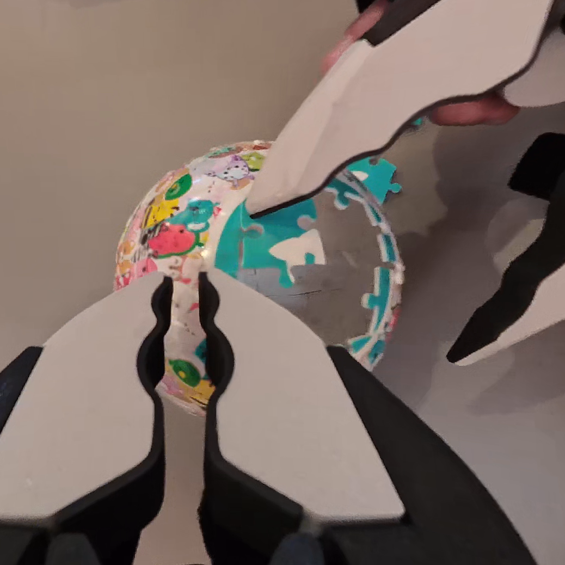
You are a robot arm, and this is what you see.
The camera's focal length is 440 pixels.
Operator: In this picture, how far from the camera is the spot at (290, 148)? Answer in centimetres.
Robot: roughly 13.7 cm
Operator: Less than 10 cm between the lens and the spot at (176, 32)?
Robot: nope
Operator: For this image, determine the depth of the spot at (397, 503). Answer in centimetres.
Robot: roughly 6.7 cm
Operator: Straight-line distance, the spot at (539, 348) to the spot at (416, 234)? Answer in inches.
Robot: roughly 3.4 in
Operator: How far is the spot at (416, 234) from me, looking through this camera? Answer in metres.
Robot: roughly 0.279 m
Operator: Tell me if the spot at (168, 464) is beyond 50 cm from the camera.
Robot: nope
